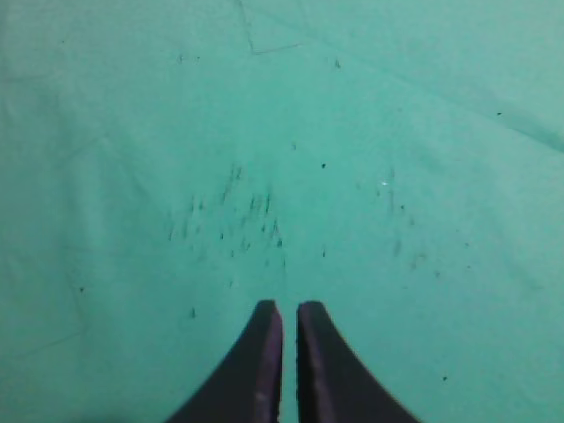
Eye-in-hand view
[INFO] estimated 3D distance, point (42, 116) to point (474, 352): 23.8 cm
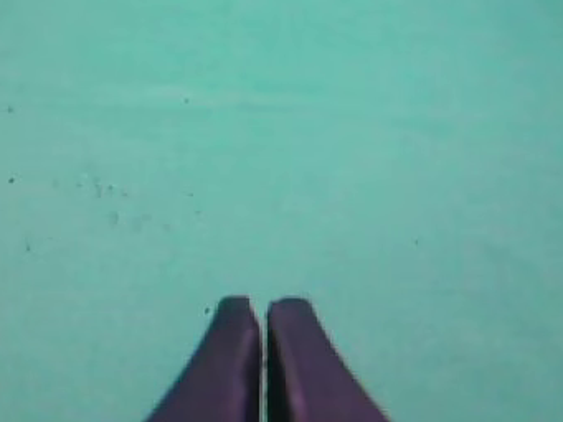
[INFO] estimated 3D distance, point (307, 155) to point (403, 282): 8.2 cm
